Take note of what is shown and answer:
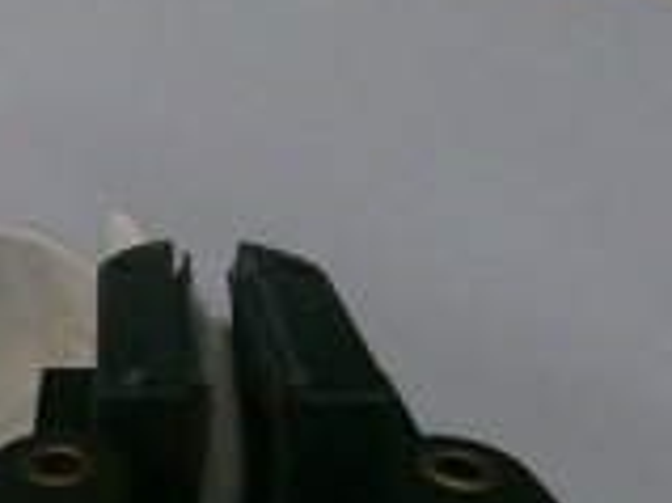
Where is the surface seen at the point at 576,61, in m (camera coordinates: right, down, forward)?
(0.065, -0.054, 0.283)

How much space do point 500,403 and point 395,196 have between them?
0.200 feet

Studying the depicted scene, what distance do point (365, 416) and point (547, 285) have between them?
163mm

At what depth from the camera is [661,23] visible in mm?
295

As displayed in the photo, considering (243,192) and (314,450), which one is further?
(243,192)

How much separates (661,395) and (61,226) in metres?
0.145

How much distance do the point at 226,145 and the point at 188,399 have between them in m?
0.181

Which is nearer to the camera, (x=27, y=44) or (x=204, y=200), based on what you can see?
(x=204, y=200)

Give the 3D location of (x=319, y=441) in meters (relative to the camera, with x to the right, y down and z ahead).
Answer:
(-0.002, 0.016, 0.080)

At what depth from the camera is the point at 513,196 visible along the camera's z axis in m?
0.252

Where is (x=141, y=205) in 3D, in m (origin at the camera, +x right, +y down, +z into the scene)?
(-0.051, -0.012, 0.239)

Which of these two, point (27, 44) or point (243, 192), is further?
point (27, 44)

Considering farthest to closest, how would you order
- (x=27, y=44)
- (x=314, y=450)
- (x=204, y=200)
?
(x=27, y=44)
(x=204, y=200)
(x=314, y=450)

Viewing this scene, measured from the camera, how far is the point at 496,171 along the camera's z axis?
25.7 centimetres

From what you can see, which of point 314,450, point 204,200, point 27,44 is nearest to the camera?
point 314,450

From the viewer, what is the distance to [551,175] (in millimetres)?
257

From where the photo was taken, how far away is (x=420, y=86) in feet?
0.894

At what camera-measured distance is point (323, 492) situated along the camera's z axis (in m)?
0.080

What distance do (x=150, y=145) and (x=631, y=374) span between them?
0.428ft

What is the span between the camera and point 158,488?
0.078 m

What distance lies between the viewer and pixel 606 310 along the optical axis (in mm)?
234

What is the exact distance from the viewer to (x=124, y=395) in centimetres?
7.8

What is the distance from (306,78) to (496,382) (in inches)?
4.10
